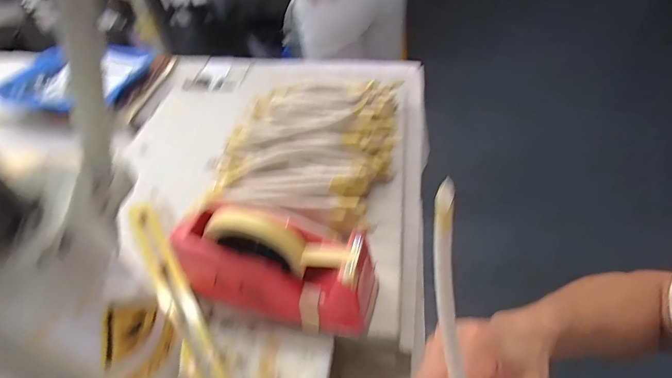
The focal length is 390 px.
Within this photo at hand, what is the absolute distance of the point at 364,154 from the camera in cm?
49.2

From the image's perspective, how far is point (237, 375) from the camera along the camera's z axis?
0.369 m

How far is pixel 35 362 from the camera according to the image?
176 millimetres

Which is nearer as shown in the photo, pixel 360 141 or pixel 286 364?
pixel 286 364

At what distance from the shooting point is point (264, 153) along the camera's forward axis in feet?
1.652

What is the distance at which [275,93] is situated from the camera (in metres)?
0.624

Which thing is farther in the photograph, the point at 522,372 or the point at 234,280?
the point at 234,280

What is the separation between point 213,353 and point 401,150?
34.4 centimetres

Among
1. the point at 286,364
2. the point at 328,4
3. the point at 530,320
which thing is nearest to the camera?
the point at 530,320

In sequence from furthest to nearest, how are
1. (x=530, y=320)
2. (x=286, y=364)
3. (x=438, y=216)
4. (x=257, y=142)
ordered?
(x=257, y=142)
(x=286, y=364)
(x=530, y=320)
(x=438, y=216)

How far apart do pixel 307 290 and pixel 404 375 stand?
0.486 ft

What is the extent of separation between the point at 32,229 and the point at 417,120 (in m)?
0.610

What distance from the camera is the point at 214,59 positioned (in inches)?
34.87

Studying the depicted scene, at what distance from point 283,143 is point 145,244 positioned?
22.1cm

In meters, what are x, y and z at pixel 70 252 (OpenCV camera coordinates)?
(-0.111, 0.027, 0.161)

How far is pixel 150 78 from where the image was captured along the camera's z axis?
805 mm

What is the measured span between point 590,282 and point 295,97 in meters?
0.435

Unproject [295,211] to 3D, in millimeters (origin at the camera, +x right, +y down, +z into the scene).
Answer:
(-49, 27, 458)

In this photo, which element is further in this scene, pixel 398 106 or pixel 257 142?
pixel 398 106

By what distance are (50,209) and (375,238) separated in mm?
345

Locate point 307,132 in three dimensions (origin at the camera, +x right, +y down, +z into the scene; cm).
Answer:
(-3.7, -7.4, 50.5)

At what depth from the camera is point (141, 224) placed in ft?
1.649

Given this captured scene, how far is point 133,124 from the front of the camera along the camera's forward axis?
2.401ft
